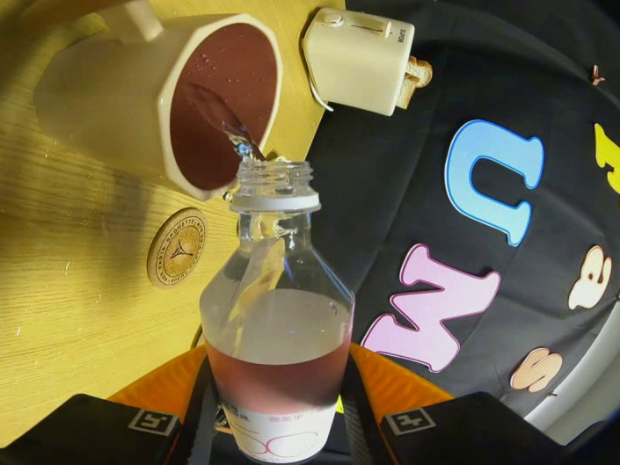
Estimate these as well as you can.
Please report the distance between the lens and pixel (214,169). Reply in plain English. The camera is separated from pixel (214,169) by 10.6 cm.
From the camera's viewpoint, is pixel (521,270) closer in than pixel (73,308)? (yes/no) No.
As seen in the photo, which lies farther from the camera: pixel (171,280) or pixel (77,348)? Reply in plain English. For pixel (171,280) versus pixel (77,348), the deeper object is pixel (171,280).
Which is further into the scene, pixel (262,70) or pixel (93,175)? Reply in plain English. Of pixel (262,70) and pixel (93,175), the one farther from the camera is pixel (93,175).
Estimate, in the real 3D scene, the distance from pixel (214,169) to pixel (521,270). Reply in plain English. From pixel (214,169) to pixel (521,270) it is 78.4 cm.
